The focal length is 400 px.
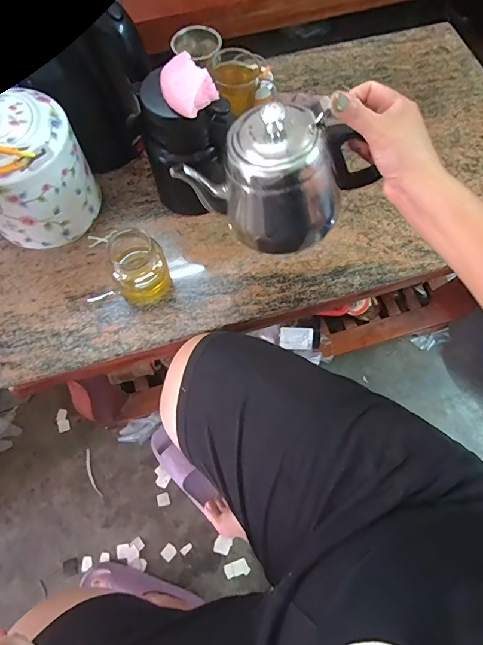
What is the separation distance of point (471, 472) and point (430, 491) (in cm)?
6.3

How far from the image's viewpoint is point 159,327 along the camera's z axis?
1.797 ft

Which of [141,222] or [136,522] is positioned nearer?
[141,222]

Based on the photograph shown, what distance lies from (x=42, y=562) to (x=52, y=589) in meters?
0.058

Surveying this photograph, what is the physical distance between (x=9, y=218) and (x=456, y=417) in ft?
3.332

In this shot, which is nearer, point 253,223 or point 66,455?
point 253,223

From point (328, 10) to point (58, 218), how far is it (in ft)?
3.405

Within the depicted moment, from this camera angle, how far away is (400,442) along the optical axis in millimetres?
412

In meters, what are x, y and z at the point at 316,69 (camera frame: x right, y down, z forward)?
(0.139, -0.469, 0.738)

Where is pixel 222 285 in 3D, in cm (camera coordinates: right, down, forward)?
(-2.7, -5.4, 57.2)

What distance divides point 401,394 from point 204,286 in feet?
2.156

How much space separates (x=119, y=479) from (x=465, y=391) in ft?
2.842

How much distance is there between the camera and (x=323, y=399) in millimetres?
458

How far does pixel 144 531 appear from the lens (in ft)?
2.879

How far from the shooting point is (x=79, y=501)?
89.2 centimetres

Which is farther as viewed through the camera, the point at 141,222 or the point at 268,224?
the point at 141,222

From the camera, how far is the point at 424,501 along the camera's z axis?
1.204ft

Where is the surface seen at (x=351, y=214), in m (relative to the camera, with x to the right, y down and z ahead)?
(0.171, -0.167, 0.616)

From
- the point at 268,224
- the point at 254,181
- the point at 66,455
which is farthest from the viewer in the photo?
the point at 66,455

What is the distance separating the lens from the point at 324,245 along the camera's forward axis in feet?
1.971

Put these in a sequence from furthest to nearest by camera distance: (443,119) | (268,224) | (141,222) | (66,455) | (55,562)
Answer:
(66,455), (55,562), (443,119), (141,222), (268,224)

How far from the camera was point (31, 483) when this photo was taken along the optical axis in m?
0.915

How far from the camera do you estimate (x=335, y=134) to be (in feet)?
1.253
